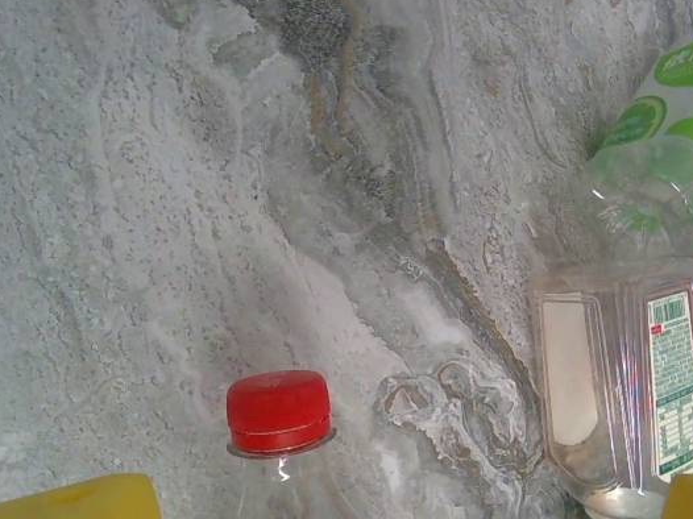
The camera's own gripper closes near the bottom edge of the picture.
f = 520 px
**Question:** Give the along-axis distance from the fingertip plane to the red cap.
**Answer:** about 1.9 inches

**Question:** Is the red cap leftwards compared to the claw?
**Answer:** yes

